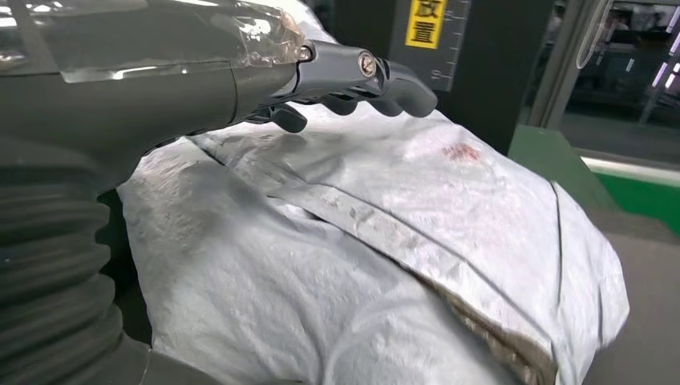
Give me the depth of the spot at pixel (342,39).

The camera is 256 mm from the spot at pixel (342,39).

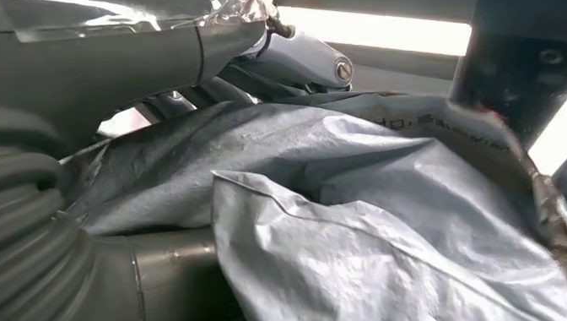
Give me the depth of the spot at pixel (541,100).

The camera is 267 mm from the spot at pixel (541,100).

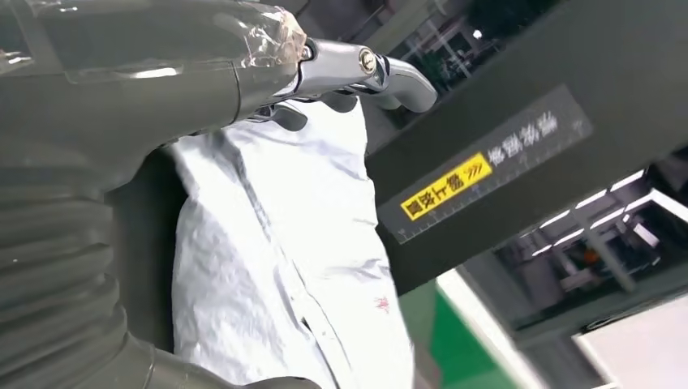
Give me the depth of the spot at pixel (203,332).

The camera is 208 mm from the spot at pixel (203,332).

